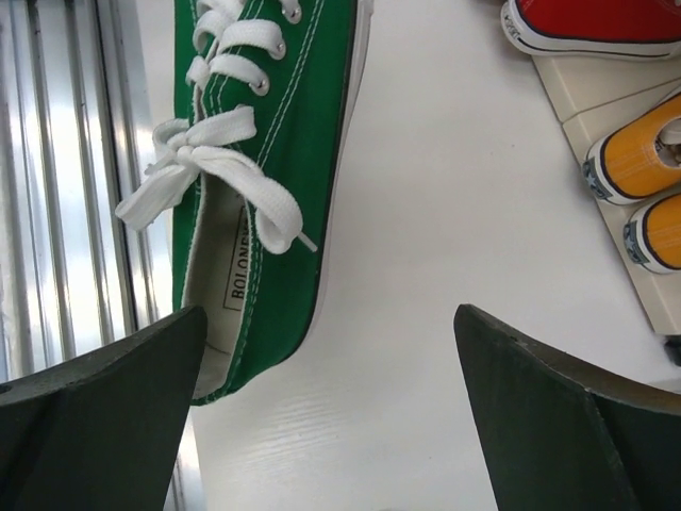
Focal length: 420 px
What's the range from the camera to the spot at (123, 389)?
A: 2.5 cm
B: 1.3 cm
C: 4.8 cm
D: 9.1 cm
D

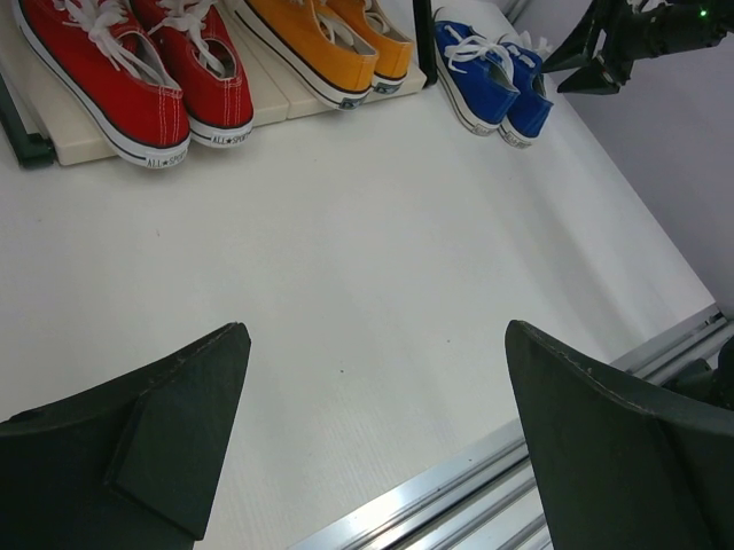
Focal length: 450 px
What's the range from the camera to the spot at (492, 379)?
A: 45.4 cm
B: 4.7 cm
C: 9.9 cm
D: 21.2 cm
A

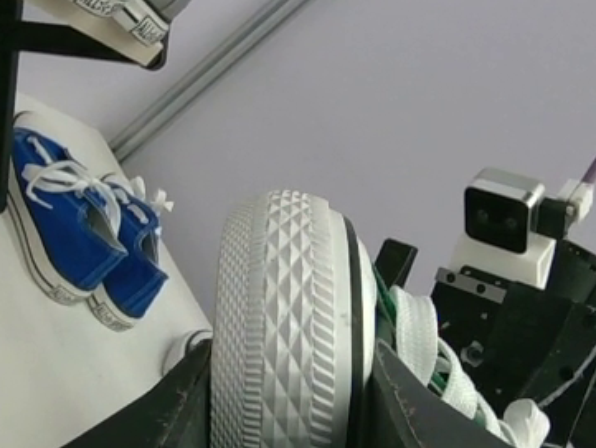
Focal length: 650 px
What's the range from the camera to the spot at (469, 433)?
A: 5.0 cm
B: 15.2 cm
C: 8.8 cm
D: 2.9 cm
C

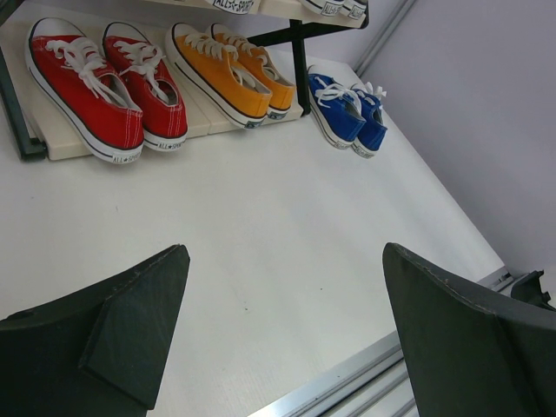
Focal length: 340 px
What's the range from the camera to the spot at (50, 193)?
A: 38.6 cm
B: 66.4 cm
A

